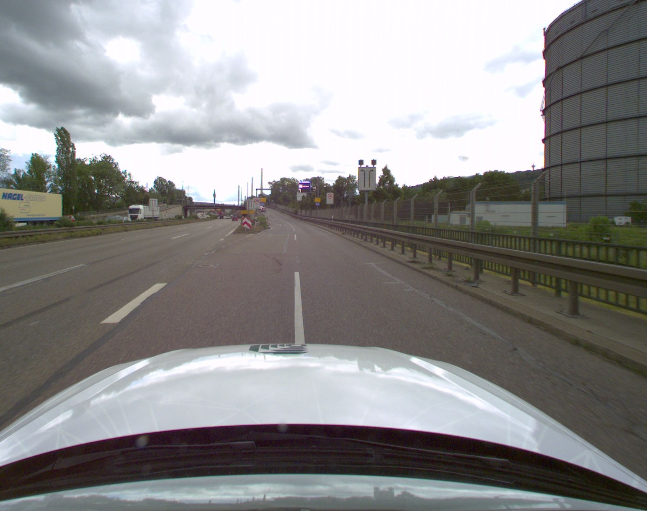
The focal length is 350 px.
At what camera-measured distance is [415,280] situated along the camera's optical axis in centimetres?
865

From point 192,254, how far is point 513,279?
33.7ft

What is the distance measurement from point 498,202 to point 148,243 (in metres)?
17.1

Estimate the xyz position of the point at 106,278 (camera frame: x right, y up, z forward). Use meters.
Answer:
(-5.31, -0.57, 8.06)

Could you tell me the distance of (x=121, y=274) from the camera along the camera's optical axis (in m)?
8.73

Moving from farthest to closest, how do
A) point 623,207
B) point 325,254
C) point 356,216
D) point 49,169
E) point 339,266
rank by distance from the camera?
1. point 49,169
2. point 356,216
3. point 325,254
4. point 339,266
5. point 623,207

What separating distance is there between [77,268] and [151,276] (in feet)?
10.4

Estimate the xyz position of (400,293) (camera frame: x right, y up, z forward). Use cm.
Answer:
(139, -68, 709)

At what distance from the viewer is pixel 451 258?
31.8 feet

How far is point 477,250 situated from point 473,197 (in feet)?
8.83

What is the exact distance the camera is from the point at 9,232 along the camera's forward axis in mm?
16432

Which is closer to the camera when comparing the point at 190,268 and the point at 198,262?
the point at 190,268

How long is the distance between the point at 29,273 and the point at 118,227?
24967 mm

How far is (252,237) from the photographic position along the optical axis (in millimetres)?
23944

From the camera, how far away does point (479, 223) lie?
393 inches

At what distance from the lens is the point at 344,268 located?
393 inches

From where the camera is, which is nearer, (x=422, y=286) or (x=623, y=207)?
(x=623, y=207)

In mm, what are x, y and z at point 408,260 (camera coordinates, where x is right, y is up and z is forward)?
(2511, -103, 11449)

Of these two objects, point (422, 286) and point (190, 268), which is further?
point (190, 268)

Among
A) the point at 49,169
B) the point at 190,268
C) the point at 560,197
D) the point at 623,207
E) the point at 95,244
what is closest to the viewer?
the point at 623,207

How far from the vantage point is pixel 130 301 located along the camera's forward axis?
5.89 metres

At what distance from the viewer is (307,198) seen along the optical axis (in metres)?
74.1

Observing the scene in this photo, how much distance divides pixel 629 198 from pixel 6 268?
1458cm
